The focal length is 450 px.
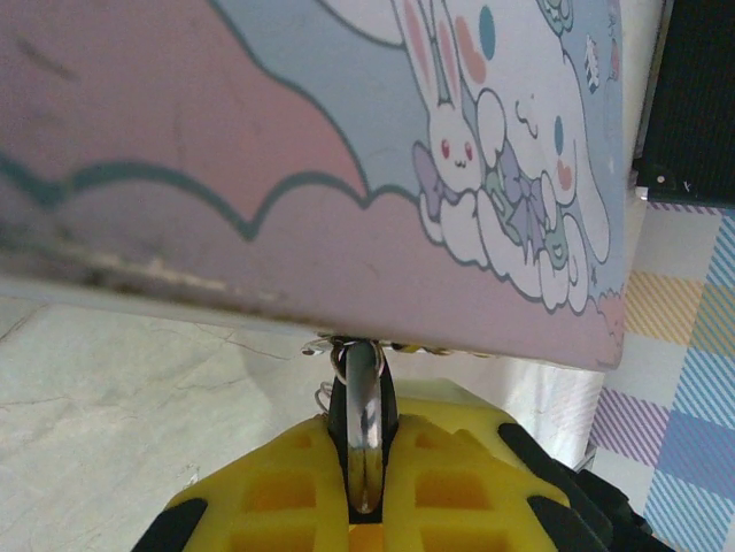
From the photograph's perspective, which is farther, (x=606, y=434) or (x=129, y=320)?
(x=606, y=434)

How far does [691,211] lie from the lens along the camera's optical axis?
1.954 ft

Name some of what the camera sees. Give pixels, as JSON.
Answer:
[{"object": "pouch", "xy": [287, 171]}]

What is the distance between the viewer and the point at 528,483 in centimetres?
6.6

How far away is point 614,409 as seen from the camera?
0.653m

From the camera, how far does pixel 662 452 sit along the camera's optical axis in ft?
2.016

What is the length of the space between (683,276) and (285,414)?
63.0 cm

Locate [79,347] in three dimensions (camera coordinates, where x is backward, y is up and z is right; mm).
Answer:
(-119, -19, -75)

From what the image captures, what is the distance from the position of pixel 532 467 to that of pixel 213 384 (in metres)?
0.102

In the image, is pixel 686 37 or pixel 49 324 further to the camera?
pixel 686 37

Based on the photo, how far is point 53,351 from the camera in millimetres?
115

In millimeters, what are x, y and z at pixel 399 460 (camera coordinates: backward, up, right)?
(-73, -30, 6)

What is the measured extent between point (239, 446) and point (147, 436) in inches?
1.48

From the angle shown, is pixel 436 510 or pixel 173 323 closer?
pixel 436 510

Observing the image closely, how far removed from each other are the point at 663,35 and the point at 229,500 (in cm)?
56.5

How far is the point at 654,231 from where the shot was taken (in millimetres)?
625

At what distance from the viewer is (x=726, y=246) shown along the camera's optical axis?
1.876 feet

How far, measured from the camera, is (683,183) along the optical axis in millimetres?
445
